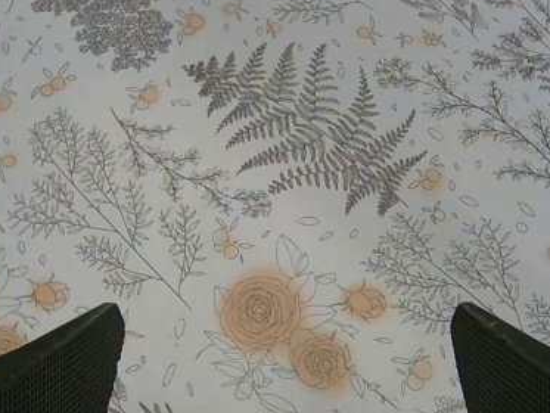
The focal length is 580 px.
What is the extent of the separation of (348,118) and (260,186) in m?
0.067

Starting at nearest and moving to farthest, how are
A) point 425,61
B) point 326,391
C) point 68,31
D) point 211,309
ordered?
point 326,391
point 211,309
point 425,61
point 68,31

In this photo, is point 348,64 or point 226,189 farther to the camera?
point 348,64

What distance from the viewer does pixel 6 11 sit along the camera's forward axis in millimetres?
397

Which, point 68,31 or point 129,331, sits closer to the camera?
point 129,331

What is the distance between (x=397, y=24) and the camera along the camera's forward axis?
37.0 centimetres

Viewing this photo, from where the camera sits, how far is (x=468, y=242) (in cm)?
31.1

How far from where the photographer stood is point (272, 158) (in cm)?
34.0

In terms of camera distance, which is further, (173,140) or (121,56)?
(121,56)

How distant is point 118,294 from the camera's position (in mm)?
315

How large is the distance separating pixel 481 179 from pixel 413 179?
0.038 metres

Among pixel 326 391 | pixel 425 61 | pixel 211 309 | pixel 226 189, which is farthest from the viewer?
pixel 425 61

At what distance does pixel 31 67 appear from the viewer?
0.378 m

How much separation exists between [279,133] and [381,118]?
61mm

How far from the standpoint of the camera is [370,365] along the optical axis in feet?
0.954

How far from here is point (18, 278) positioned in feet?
1.060

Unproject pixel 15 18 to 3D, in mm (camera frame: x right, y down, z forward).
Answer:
(-172, -124, 394)

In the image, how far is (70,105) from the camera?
1.195 feet

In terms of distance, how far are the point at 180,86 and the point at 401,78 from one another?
5.33 inches

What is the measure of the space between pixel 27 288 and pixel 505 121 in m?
0.288

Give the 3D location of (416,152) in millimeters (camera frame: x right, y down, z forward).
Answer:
(82, -31, 334)

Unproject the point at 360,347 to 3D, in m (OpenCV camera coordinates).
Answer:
(0.044, 0.073, 0.294)
